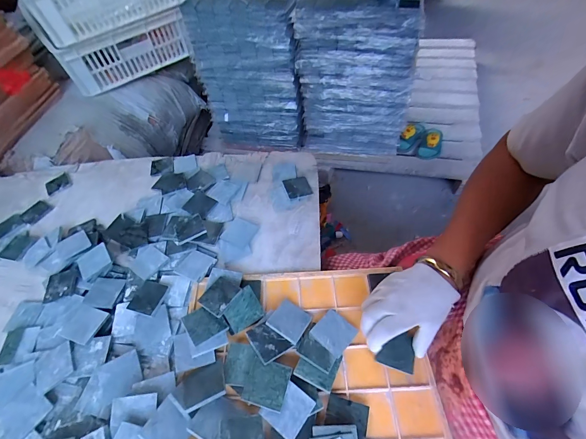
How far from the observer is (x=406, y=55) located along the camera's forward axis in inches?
33.85

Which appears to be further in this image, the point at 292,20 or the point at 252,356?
the point at 292,20

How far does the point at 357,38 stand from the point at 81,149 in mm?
860

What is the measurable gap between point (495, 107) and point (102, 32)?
4.966 ft

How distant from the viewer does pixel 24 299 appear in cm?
49.1

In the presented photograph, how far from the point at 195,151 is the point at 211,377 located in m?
1.07

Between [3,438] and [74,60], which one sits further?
[74,60]

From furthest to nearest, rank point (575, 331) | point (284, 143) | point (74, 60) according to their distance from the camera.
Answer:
point (284, 143) → point (74, 60) → point (575, 331)

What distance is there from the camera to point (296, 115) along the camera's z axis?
1.19 metres

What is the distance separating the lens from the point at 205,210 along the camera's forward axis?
1.783 feet

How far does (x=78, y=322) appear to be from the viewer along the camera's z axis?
0.43 meters

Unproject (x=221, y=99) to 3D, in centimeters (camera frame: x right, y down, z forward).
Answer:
(-26.8, -45.5, 112.3)

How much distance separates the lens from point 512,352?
0.25m

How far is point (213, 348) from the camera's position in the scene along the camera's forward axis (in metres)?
0.39

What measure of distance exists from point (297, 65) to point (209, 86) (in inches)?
12.66

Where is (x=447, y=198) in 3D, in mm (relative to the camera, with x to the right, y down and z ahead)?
(592, -82, 1141)

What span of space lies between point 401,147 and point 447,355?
3.443 ft

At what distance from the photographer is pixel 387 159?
1.22 meters

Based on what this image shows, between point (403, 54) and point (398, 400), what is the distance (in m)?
0.88

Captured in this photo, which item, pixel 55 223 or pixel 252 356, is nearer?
pixel 252 356

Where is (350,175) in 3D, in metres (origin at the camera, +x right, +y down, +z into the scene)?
(0.243, -0.187, 1.256)

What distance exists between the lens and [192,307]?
0.44 metres

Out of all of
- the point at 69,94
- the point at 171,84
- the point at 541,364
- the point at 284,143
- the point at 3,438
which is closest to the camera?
the point at 541,364
